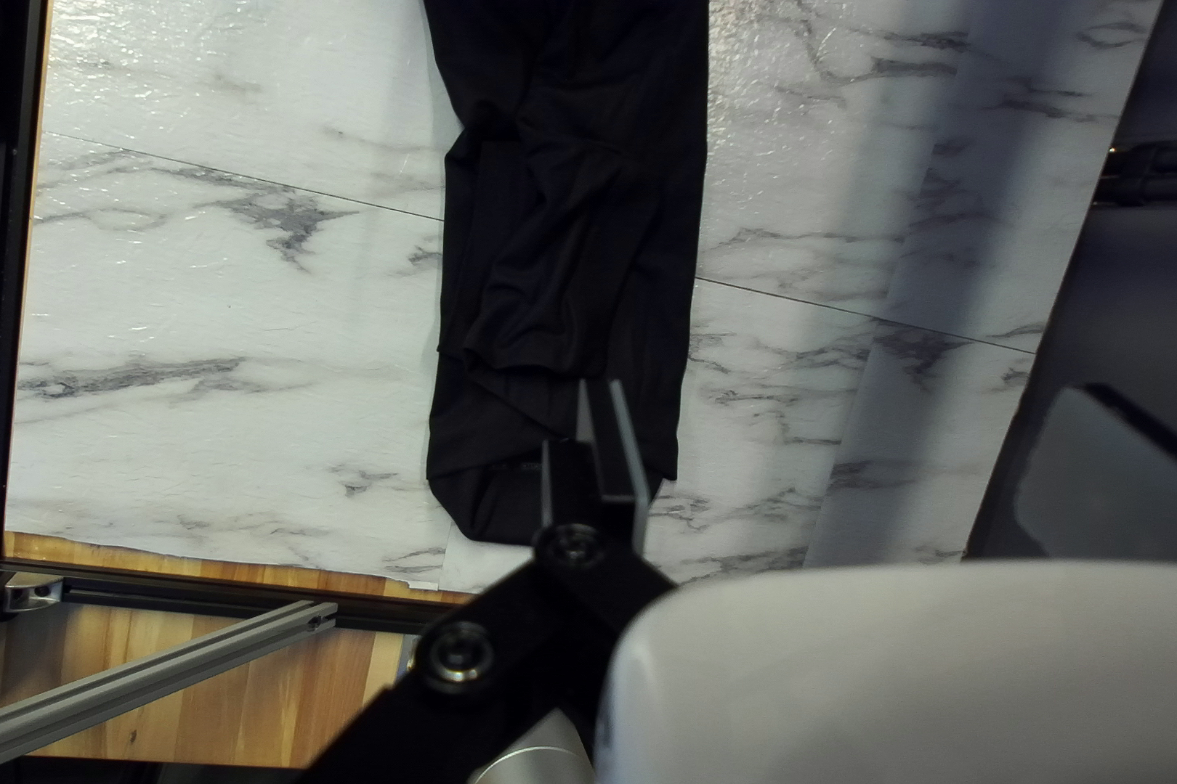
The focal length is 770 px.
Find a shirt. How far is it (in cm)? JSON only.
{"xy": [559, 262], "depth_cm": 50.6}
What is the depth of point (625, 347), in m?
0.542
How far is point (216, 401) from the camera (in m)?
0.533
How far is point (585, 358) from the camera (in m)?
0.541
